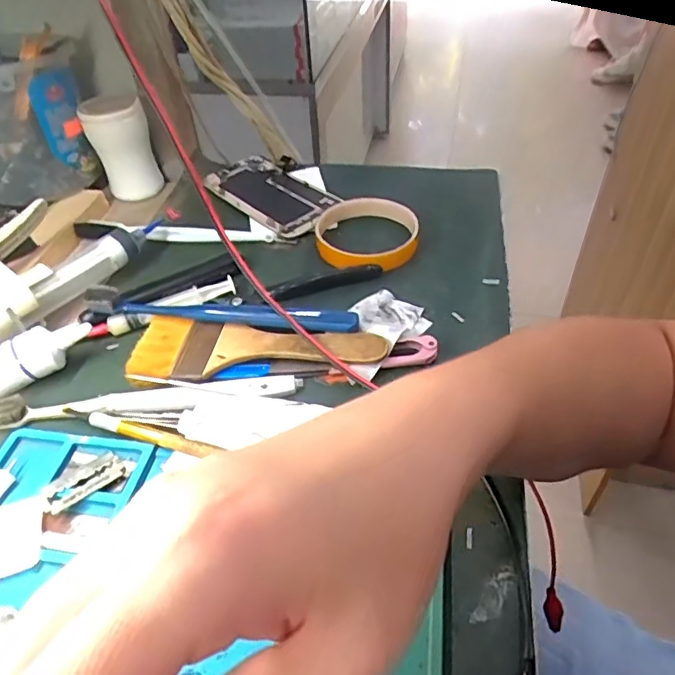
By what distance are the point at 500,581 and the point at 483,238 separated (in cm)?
27.2

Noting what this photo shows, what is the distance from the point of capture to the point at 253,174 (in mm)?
523

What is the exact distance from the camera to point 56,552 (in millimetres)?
258

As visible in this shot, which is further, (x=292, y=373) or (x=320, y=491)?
(x=292, y=373)

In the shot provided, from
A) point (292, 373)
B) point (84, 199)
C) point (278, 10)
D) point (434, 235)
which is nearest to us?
point (292, 373)

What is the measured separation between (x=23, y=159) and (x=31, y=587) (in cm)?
35.8

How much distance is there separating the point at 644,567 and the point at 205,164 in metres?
1.008

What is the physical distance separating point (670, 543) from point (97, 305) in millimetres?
1044

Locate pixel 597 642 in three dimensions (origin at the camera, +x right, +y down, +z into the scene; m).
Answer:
(0.222, 0.260, 0.452)

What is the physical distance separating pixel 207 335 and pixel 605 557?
93.9cm

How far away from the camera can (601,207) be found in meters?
1.026

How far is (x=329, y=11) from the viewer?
1159mm

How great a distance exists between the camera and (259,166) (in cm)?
52.7

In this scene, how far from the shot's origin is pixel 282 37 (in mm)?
992

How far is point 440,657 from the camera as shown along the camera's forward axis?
0.217m

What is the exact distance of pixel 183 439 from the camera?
0.959 ft

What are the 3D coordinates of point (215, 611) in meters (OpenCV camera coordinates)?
(-0.025, 0.055, 0.107)

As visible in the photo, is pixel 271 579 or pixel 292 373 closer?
pixel 271 579

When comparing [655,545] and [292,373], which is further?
[655,545]

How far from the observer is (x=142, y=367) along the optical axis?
33.4 centimetres

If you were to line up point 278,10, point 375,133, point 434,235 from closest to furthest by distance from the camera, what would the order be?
point 434,235 < point 278,10 < point 375,133

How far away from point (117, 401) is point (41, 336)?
71 millimetres

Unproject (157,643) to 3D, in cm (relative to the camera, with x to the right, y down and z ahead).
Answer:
(-3.4, 5.8, 10.1)
